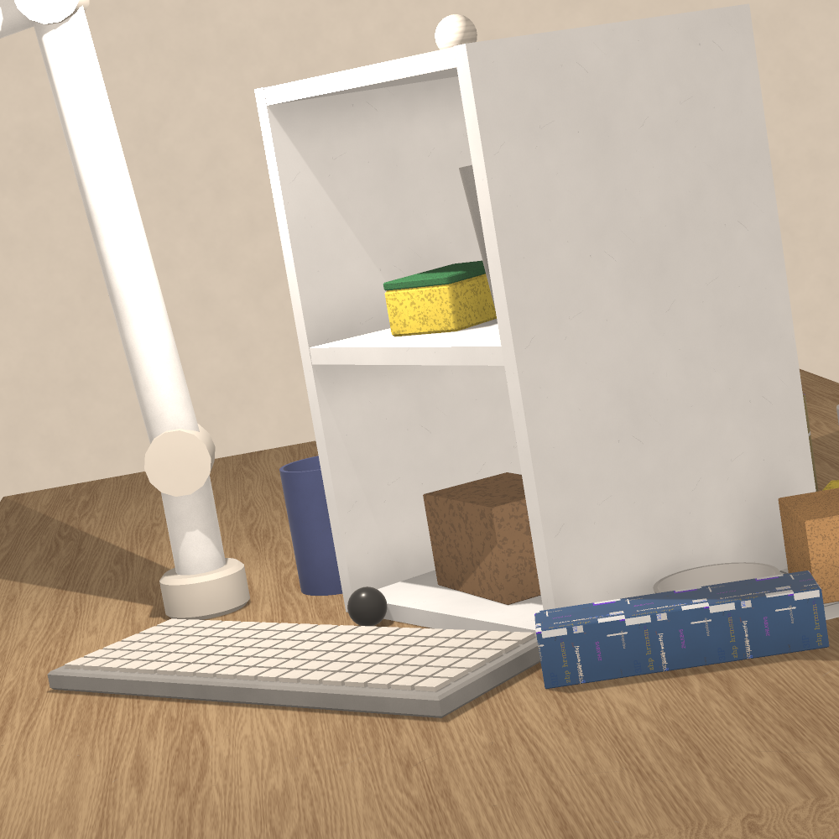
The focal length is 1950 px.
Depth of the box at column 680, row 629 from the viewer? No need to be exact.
1.2 meters
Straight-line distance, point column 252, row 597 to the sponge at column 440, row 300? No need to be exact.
0.3 meters
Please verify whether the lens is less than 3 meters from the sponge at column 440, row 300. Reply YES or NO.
YES
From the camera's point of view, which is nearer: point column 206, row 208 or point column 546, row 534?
point column 546, row 534
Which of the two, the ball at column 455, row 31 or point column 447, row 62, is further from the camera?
the ball at column 455, row 31
